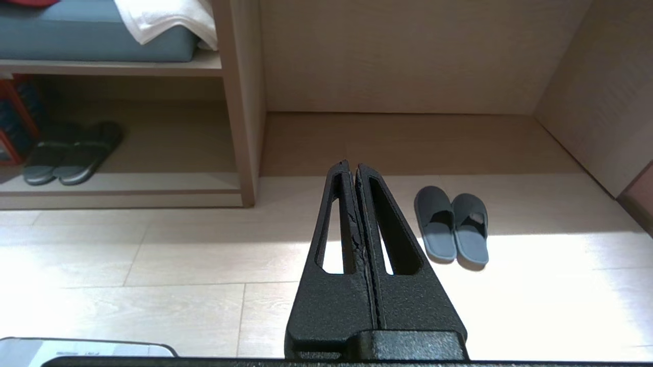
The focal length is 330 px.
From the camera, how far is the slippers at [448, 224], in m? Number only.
0.947
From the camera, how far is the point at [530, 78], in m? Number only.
1.329
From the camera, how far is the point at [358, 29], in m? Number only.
1.161
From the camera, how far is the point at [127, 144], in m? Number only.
1.051
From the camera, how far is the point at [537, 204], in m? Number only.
1.053
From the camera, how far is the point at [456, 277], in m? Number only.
0.847
